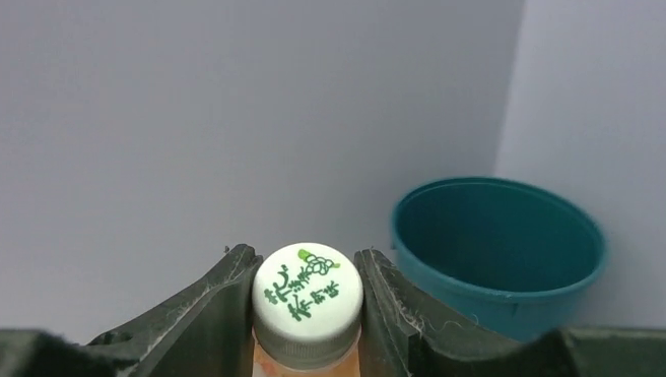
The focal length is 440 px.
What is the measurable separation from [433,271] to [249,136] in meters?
0.284

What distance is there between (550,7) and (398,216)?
0.341 m

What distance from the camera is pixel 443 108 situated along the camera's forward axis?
0.655 metres

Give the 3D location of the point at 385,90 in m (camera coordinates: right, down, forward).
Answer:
(0.071, -0.133, 0.609)

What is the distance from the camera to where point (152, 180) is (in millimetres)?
551

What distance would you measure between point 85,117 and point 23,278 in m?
0.236

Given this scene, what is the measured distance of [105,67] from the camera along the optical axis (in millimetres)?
480

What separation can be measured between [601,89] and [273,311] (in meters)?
0.570

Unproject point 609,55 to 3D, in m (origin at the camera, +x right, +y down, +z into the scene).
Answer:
(0.323, -0.155, 0.527)

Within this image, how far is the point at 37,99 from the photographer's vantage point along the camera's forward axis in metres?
0.469

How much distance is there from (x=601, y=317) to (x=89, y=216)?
0.691m

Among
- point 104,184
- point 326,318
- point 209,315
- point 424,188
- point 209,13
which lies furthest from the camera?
point 424,188

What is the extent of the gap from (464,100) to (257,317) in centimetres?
61.0

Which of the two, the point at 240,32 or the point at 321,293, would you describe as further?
the point at 240,32

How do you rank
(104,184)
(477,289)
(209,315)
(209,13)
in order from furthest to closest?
(104,184)
(209,13)
(477,289)
(209,315)

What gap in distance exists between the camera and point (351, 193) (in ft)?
2.187

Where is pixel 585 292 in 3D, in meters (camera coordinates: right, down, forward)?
(0.256, 0.105, 0.452)

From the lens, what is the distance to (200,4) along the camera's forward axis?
487mm

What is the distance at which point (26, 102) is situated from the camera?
46.7 cm

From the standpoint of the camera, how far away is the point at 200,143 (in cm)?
55.2

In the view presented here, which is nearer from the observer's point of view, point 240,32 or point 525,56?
point 240,32

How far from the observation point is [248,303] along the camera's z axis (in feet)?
0.364
